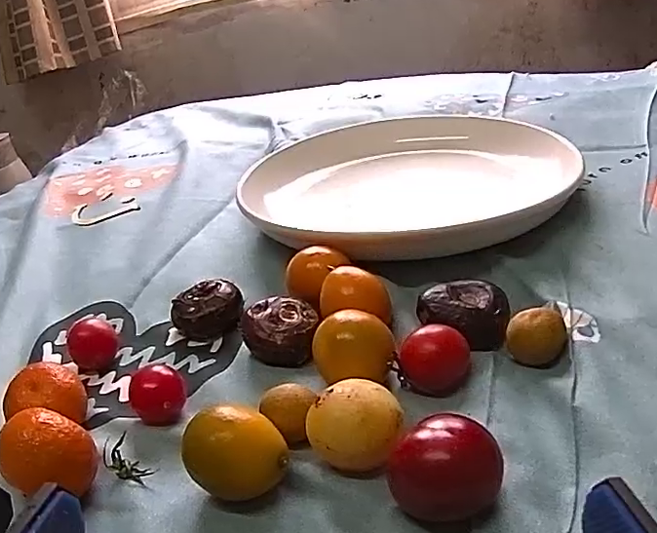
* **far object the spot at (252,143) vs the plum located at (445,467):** The spot at (252,143)
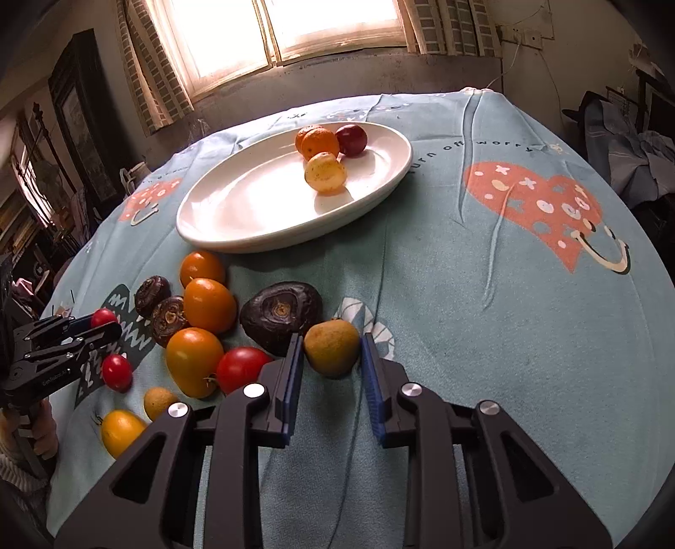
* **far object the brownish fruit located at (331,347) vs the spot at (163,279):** The spot at (163,279)
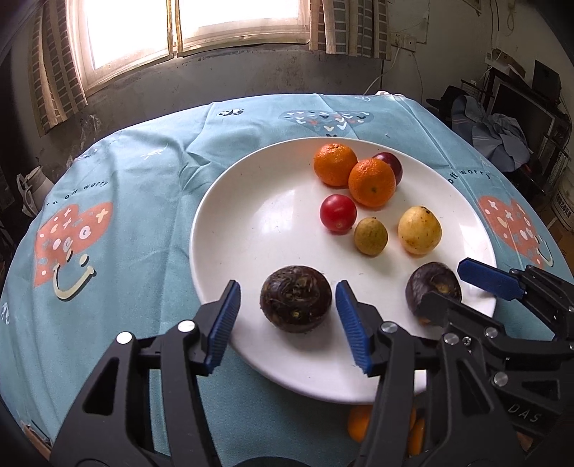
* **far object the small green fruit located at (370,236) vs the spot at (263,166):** The spot at (263,166)
